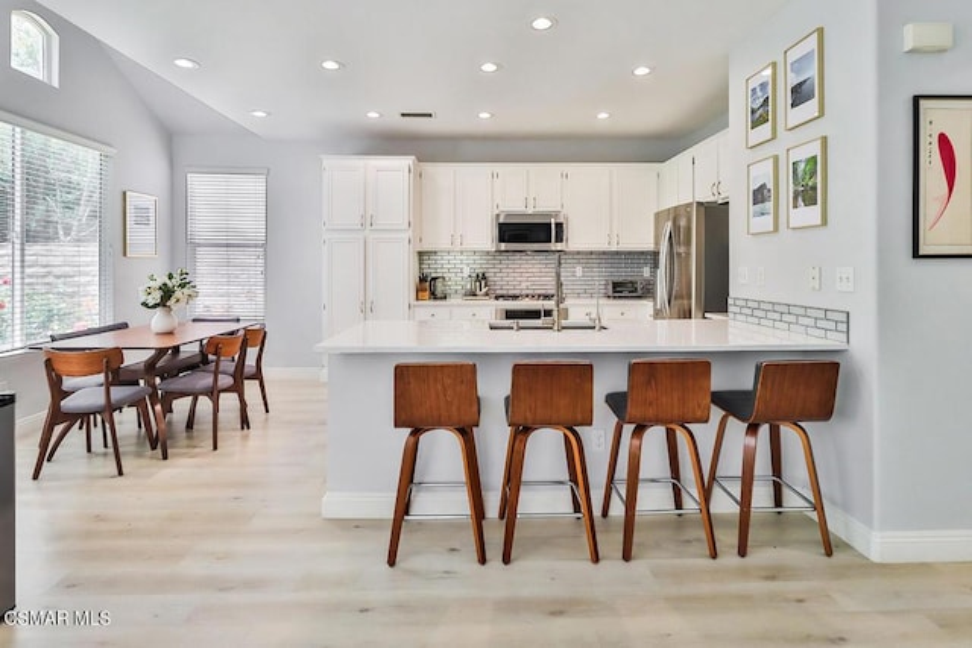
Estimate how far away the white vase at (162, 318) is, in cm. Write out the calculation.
Opposite edges: (149, 322), (177, 322)
Real size ≈ 21.5 cm
Size in the image = 177 - 149 = 28 px
Focal length ≈ 600 px
Distance = focal length * real size / size in the image = 600 * 21.5 / 28 = 460.7 cm
